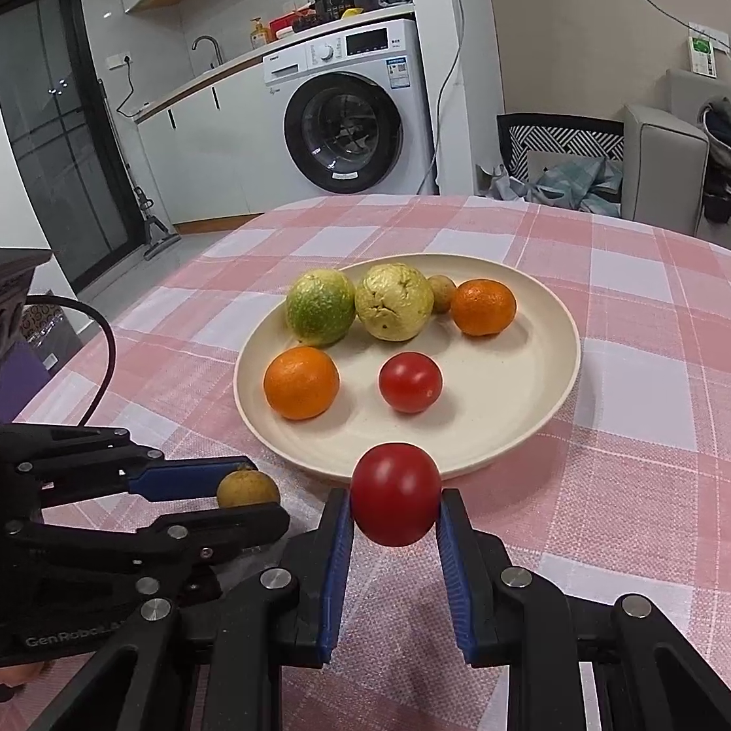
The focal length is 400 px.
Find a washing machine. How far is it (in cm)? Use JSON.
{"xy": [361, 69], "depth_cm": 96.4}
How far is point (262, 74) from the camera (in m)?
1.134
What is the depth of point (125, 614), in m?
0.080
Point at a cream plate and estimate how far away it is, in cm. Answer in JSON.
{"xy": [506, 382], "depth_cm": 21.5}
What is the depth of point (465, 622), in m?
0.074
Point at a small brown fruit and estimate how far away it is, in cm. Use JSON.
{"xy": [441, 284], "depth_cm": 25.1}
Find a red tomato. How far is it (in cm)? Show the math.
Pixel: (397, 485)
Endpoints: (389, 545), (400, 443)
Apparent size = √((400 - 389)² + (545 - 443)²) = 103 px
Physical size ≈ 3.0 cm
Depth = focal length · physical size / apparent size = 400 · 3.0 / 103 = 11.7 cm
